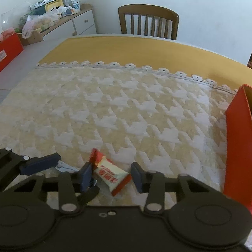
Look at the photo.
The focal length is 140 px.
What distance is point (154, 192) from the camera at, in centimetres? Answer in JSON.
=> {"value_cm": 7.0}
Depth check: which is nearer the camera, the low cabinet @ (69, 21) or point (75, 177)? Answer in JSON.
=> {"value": "point (75, 177)"}
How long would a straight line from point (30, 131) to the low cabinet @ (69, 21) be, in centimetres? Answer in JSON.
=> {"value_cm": 76.7}
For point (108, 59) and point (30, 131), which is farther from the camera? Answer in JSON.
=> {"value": "point (108, 59)"}
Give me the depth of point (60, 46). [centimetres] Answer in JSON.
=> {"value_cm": 39.9}
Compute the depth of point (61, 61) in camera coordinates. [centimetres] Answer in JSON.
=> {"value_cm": 32.9}
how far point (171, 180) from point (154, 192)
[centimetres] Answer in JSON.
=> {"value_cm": 2.4}
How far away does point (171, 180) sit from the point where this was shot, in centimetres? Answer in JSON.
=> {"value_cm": 8.8}
